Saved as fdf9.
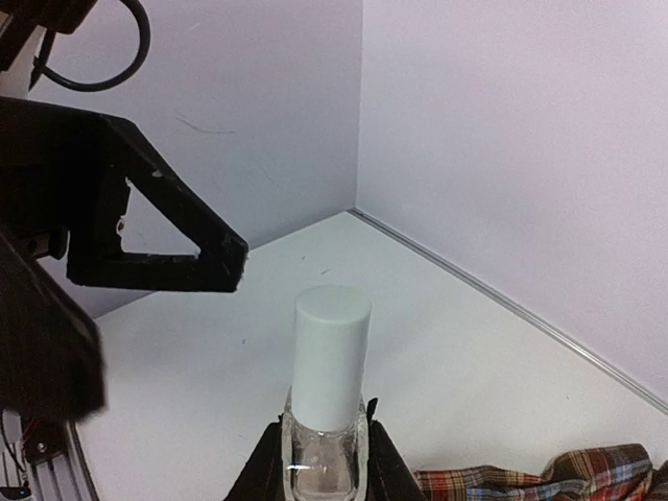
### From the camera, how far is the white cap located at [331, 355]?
Maybe 6.9 cm.

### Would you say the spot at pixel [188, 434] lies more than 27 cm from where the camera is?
Yes

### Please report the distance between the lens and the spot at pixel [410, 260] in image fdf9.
About 73.0 cm from the camera.

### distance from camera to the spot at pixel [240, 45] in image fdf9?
55.6 cm from the camera.

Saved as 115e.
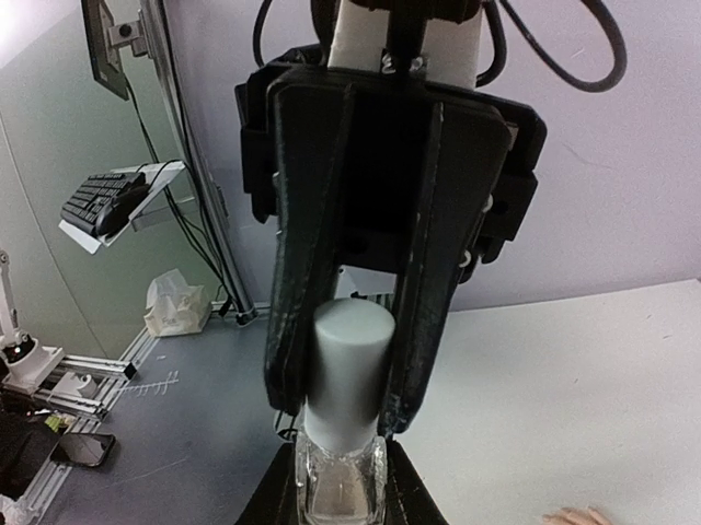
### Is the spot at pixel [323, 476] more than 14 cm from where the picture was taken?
No

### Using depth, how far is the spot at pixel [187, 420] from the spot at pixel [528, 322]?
Just about 62.1 cm.

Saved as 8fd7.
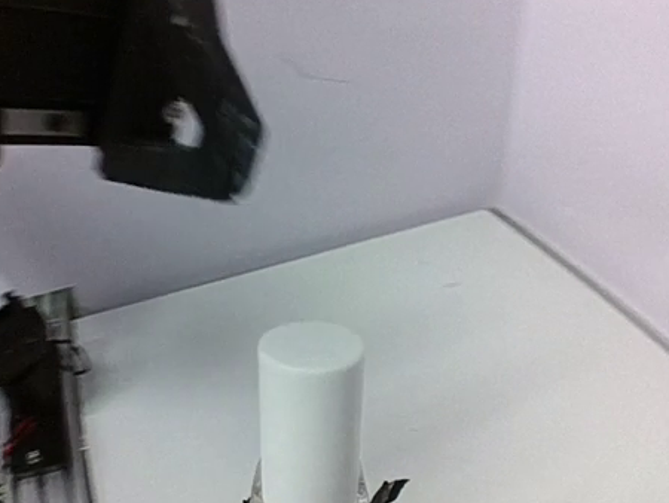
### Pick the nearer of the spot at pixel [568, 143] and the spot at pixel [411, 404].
It's the spot at pixel [411, 404].

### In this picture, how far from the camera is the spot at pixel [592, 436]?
Around 49.4 cm.

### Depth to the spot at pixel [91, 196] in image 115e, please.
Its depth is about 63.2 cm.

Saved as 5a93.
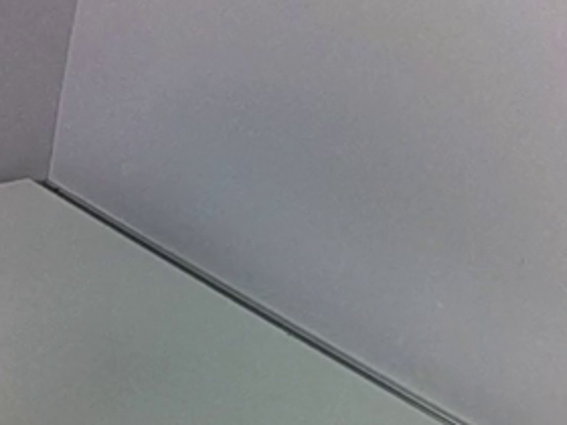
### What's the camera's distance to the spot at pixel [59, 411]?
It's about 53.1 cm away.

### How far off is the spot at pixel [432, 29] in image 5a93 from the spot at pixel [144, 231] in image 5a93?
It comes to 46.9 cm.

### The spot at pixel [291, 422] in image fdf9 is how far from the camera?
Maybe 8.2 cm.

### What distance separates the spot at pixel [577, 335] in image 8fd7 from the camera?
Close to 63.0 cm.

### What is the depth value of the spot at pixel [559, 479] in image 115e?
Depth: 35.6 cm.

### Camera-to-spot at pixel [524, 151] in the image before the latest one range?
The depth is 78.0 cm.

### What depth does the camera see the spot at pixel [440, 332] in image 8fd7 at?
63.3 cm.

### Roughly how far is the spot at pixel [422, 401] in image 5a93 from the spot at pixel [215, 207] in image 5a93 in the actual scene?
Estimated: 33.8 cm.

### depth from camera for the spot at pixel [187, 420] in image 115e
Maybe 55.9 cm.

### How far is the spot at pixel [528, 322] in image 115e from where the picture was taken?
62.4 cm, roughly.

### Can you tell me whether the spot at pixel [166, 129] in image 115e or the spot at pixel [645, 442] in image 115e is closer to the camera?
Going with the spot at pixel [645, 442] in image 115e.

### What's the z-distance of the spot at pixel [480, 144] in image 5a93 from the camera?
64.9 cm, roughly.

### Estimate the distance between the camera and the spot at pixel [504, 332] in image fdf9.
56.0 cm or so.

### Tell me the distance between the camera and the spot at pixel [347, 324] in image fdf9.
Estimated at 6.8 cm.

